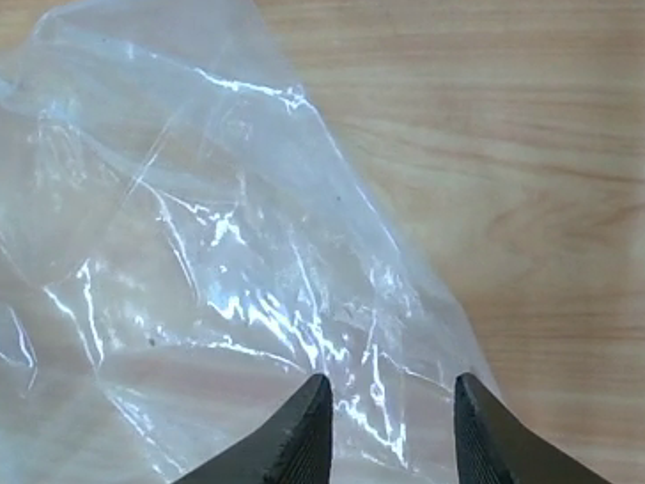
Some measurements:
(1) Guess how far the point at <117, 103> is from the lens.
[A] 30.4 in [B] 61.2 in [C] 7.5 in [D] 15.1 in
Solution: C
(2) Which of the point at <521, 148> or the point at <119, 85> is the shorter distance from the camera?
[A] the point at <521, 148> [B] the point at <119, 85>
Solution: A
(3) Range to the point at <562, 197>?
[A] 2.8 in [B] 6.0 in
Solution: B
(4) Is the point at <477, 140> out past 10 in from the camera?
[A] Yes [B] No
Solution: B
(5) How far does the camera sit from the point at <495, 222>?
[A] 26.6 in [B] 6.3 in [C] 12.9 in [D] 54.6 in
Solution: B
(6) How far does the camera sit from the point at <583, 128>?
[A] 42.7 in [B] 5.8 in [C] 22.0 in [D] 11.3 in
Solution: B
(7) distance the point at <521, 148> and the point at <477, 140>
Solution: 0.4 in
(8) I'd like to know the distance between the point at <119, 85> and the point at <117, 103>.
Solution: 0.2 in
